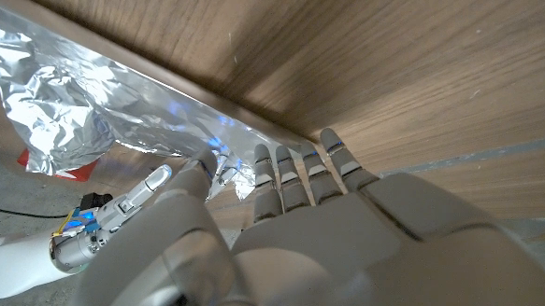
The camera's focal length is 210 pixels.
Q: depth from camera for the spot at x=209, y=99
In centimetres, please.
A: 17.6
Q: What depth does the camera see the spot at x=360, y=130 at (centimetres)?
A: 21.4
Q: The spot at x=385, y=9 is how far from the camera (centimetres)?
A: 12.0
